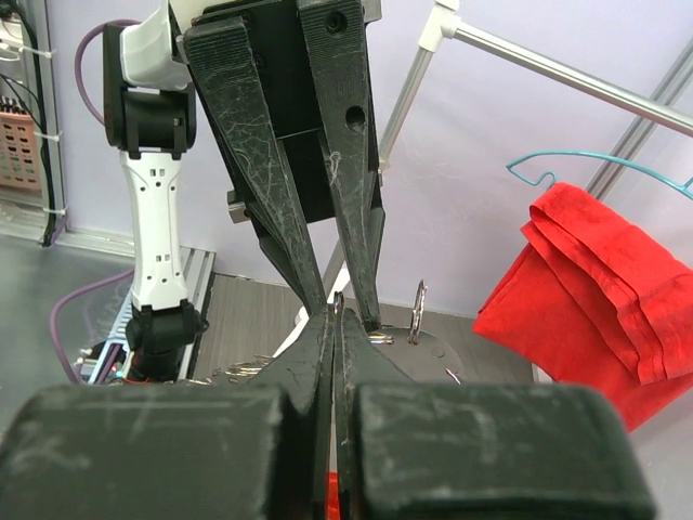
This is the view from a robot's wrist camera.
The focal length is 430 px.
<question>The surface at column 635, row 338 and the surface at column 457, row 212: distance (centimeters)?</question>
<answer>The distance of the surface at column 635, row 338 from the surface at column 457, row 212 is about 39.9 centimeters.</answer>
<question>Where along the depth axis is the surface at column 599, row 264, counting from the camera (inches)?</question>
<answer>Measured from the camera, the surface at column 599, row 264 is 23.8 inches away.</answer>
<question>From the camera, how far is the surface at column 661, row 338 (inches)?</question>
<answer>The camera is separated from the surface at column 661, row 338 by 22.4 inches.</answer>
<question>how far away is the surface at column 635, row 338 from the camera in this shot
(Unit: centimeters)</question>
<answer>The range from the camera to the surface at column 635, row 338 is 59.0 centimeters.</answer>
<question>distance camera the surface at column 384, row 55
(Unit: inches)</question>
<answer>The surface at column 384, row 55 is at a depth of 27.0 inches.</answer>
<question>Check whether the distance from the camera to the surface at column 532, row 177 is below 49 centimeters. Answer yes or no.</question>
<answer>no</answer>
